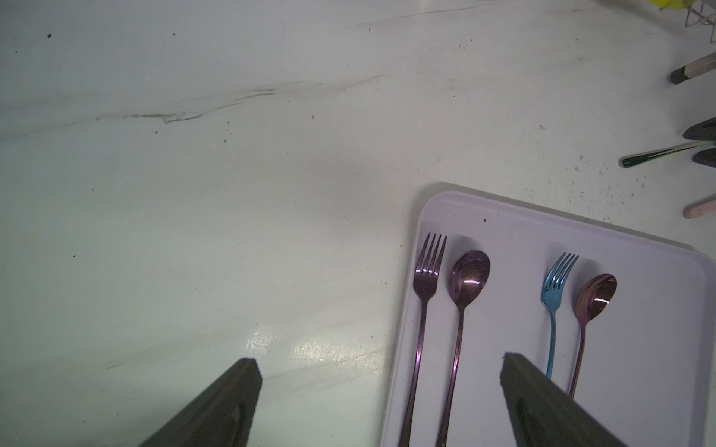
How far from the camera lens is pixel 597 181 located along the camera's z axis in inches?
11.18

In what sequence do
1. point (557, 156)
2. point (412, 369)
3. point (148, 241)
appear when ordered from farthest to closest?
point (557, 156) → point (412, 369) → point (148, 241)

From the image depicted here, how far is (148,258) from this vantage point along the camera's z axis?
0.675 ft

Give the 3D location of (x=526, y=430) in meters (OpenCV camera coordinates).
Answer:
(0.051, 0.061, 0.079)

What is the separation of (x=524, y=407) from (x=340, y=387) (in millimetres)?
191

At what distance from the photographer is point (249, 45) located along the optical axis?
0.730 feet

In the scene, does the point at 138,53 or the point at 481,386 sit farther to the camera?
the point at 481,386

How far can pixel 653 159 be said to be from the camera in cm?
29.9

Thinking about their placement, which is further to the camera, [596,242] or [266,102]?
[596,242]

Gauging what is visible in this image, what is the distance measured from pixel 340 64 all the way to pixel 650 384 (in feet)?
1.58

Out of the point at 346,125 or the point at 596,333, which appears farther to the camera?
the point at 596,333

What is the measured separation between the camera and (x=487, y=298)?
25.5cm

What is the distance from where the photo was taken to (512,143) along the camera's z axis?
0.27 meters

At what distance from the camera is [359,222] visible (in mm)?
236

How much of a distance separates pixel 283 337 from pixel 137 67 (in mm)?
246

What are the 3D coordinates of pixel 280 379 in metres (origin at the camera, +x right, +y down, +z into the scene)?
(-0.073, 0.131, 0.222)

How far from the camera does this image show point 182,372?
0.21 metres

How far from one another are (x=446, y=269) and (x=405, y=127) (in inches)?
5.42

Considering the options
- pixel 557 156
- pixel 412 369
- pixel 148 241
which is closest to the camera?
pixel 148 241

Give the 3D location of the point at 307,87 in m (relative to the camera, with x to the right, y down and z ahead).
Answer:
(-0.051, -0.117, 0.231)

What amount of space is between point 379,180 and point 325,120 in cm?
7.2

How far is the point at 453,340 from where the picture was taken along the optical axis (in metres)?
0.25

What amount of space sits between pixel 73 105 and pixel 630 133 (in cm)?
55.3
